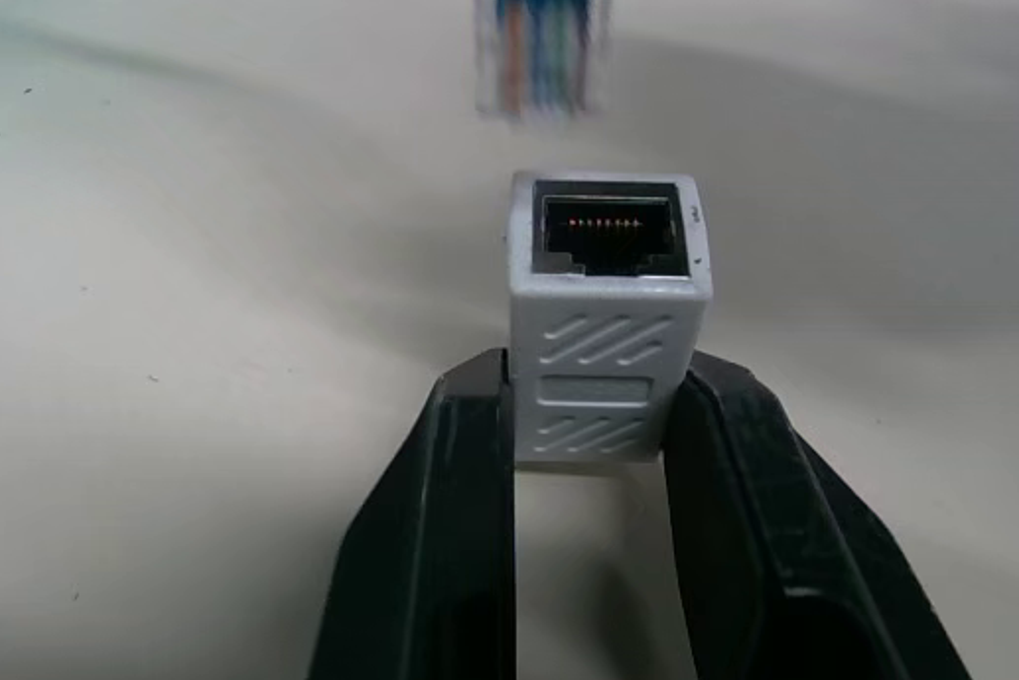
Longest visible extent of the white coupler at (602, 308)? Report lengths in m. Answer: Somewhere around 0.036 meters.
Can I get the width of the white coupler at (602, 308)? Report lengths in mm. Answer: The white coupler at (602, 308): about 20 millimeters.
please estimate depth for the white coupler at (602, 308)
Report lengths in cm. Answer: Approximately 8.0 centimeters.
